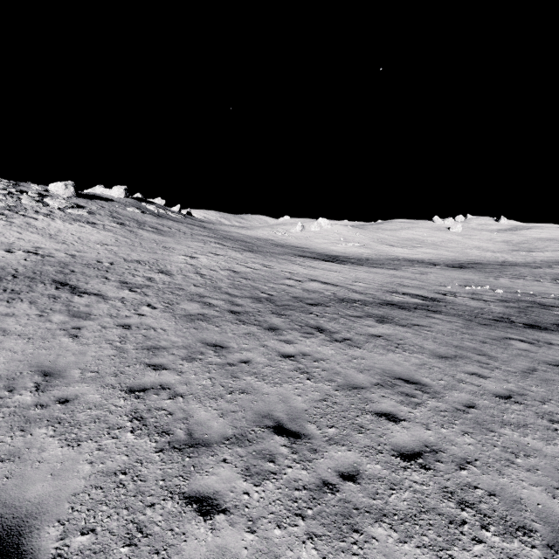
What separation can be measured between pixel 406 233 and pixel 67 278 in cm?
8019

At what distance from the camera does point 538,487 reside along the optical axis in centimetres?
470

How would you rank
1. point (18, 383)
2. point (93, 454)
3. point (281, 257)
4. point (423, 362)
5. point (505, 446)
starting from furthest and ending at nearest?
point (281, 257) > point (423, 362) > point (18, 383) > point (505, 446) > point (93, 454)

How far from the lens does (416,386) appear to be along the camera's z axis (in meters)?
7.47

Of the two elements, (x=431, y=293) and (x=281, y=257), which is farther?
(x=281, y=257)

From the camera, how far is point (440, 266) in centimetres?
3791

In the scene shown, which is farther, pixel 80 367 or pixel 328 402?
pixel 80 367

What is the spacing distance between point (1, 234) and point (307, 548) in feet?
94.1

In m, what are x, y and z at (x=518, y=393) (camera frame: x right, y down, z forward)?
(6.45, 3.08, 7.54)

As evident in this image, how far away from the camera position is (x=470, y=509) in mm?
4227

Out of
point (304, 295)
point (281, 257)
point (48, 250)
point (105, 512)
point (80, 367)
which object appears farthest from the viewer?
point (281, 257)

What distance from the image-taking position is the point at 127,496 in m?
4.02

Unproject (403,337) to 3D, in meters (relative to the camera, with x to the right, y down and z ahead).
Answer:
(4.78, 2.25, 10.80)

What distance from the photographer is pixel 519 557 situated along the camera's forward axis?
12.0 ft

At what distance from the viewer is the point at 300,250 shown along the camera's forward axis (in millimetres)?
44875

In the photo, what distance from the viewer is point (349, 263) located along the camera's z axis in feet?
108

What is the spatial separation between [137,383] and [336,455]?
15.6ft

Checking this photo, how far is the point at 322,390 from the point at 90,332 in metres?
7.55

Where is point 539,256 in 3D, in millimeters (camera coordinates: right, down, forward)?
(54997, -4899, 59156)

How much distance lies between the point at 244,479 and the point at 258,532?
794mm

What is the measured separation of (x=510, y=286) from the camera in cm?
2519

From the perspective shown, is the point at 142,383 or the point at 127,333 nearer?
the point at 142,383

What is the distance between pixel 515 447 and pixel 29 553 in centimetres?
798
